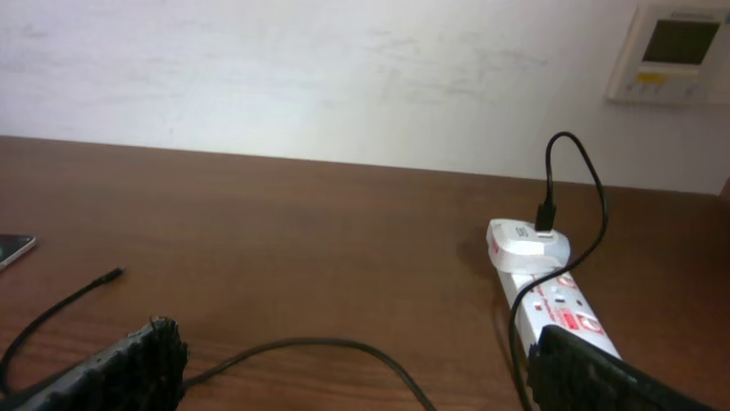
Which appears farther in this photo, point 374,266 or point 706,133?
point 706,133

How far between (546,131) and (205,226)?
0.516m

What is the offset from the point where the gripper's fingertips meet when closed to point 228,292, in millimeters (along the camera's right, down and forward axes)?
(-125, 48, 252)

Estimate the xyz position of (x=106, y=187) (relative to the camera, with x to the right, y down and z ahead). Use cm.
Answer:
(-35.5, -2.3, 51.1)

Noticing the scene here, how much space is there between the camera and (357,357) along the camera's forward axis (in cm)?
29.2

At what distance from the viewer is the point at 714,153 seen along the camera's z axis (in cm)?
57.3

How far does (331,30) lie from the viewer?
21.03 inches

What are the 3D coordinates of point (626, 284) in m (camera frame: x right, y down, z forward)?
(0.283, 0.086, 0.391)

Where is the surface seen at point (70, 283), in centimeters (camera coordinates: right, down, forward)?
(-27.5, 7.5, 34.5)

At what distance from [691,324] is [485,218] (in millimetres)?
231

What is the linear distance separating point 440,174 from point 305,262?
1.025 feet

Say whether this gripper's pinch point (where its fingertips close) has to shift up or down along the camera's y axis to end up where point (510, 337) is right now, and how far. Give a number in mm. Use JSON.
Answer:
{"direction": "down", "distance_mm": 79}

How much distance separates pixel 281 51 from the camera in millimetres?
553

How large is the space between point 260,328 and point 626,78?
57.8 centimetres

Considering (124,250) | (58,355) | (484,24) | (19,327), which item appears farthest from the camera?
(484,24)

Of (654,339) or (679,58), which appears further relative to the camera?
(679,58)

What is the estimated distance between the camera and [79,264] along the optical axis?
0.370m

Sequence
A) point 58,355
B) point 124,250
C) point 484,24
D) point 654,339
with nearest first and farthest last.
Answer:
1. point 58,355
2. point 654,339
3. point 124,250
4. point 484,24

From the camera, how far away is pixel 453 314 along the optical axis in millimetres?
340

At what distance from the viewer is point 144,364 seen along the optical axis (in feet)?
0.258

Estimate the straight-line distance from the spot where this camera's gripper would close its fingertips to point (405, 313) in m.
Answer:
0.255

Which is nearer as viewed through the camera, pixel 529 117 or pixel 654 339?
pixel 654 339

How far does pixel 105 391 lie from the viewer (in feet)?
0.221

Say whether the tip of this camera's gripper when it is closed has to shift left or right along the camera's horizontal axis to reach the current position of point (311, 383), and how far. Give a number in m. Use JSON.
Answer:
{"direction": "left", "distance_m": 0.036}

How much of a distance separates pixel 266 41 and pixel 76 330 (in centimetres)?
43.4

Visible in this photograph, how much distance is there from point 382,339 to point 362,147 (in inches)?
14.56

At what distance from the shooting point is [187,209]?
0.472m
